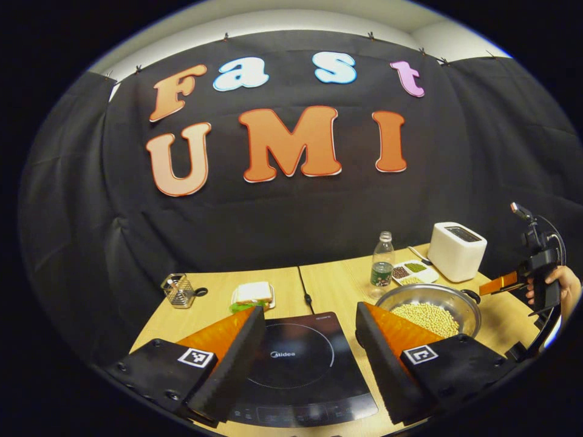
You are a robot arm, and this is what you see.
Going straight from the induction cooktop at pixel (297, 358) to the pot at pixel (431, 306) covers 349 mm.
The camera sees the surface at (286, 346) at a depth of 315 mm.
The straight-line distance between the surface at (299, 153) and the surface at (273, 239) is 371 mm.
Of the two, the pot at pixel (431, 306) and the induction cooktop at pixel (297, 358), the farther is the pot.
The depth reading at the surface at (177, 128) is 574 mm.
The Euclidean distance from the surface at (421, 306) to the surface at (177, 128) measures 1027 mm.
